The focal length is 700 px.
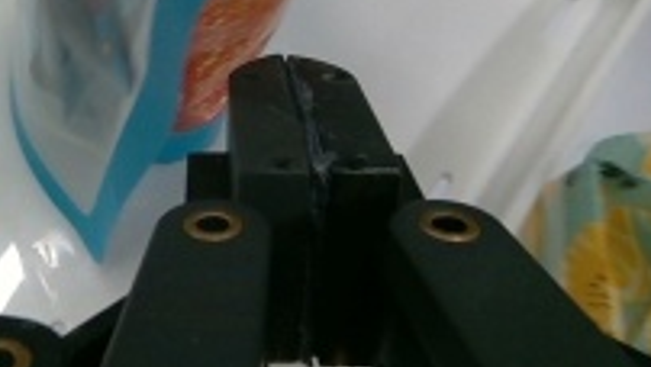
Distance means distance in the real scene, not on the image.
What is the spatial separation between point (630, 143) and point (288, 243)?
0.202 meters

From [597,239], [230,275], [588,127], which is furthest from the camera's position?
[588,127]

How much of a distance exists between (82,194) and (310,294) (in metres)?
0.097

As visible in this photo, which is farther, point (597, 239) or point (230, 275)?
point (597, 239)

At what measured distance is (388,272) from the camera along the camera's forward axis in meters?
0.079

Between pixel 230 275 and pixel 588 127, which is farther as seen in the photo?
pixel 588 127

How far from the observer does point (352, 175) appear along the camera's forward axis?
0.271ft

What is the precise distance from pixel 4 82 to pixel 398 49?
5.20 inches

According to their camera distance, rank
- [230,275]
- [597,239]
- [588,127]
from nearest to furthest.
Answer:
[230,275] → [597,239] → [588,127]

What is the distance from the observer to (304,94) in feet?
0.331

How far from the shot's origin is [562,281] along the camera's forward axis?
0.186 metres

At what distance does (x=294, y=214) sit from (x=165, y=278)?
0.021m

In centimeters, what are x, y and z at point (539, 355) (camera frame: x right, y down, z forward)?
(1.7, 1.3, 6.1)

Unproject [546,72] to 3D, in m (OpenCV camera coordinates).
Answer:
(0.079, -0.042, 0.269)

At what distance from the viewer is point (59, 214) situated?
0.585ft

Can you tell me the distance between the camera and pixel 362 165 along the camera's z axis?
8.5 centimetres

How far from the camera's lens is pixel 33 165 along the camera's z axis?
0.177m

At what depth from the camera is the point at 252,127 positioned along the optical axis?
92mm

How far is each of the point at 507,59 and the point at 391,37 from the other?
46 millimetres

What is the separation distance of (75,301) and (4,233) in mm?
25

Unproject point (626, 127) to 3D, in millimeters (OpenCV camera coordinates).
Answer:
(109, -22, 277)

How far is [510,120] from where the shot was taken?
25.3cm
